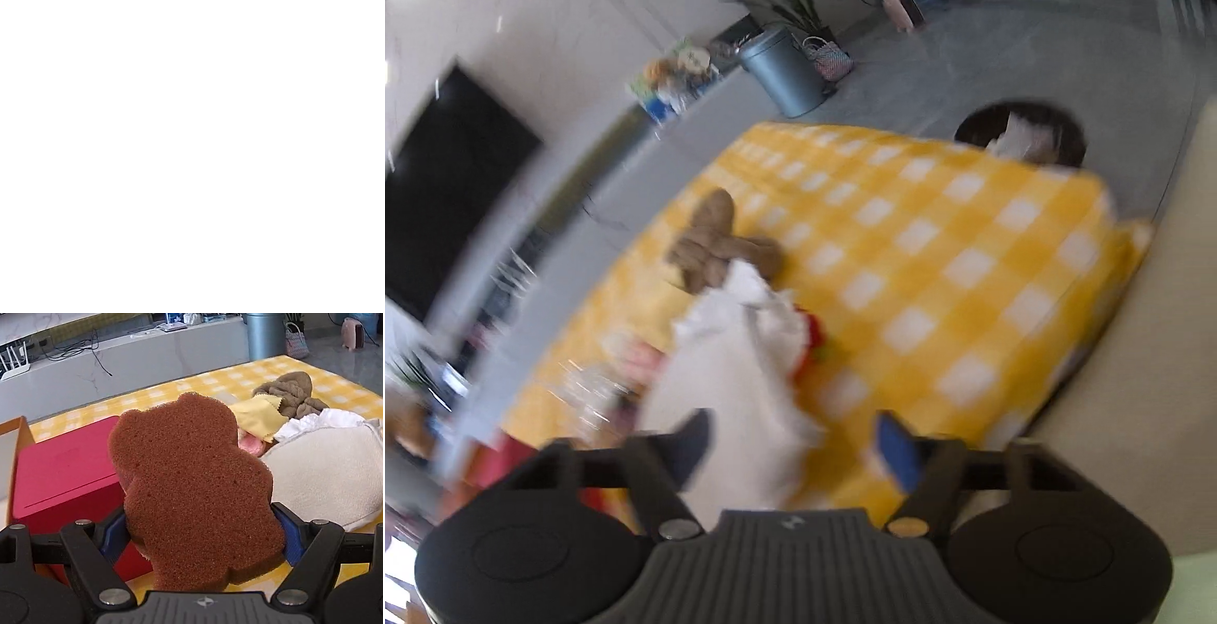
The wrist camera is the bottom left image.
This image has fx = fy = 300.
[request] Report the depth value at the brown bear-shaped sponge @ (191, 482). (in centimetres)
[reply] Measured from the camera, the brown bear-shaped sponge @ (191, 482) is 11.6 cm away.
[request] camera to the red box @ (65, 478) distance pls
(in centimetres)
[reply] The red box @ (65, 478) has a depth from the camera of 22.9 cm.
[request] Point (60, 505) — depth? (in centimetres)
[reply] Judging by eye, point (60, 505) is 20.6 cm from the camera.
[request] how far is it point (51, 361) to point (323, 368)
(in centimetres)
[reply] The real-world distance between point (51, 361) and point (323, 368) is approximately 165.5 cm.
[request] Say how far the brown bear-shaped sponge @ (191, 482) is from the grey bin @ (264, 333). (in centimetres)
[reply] Measured point to point, the brown bear-shaped sponge @ (191, 482) and the grey bin @ (264, 333) are 176.3 cm apart.
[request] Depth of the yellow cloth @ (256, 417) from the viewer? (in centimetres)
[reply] The yellow cloth @ (256, 417) lies at roughly 39.7 cm from the camera.
